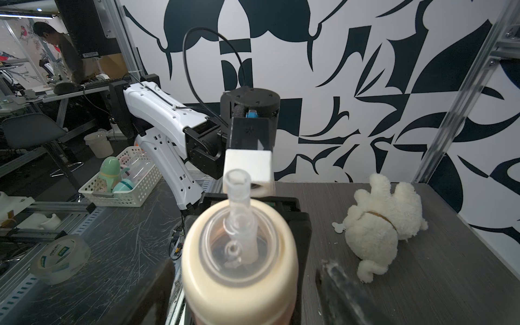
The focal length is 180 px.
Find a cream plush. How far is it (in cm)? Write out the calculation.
Location: (385, 219)
Endpoints: (352, 250), (412, 187)
Size in the image = sqrt((412 - 352)**2 + (250 - 187)**2) = 87 px
Actual size ~ 23.0 cm
Depth = focal length * actual size / size in the image = 180 * 23.0 / 87 = 47.6 cm
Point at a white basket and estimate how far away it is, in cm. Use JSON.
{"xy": [132, 198], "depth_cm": 64.3}
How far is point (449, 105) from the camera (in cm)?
57.3
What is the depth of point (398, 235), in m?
0.464
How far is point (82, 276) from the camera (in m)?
0.482
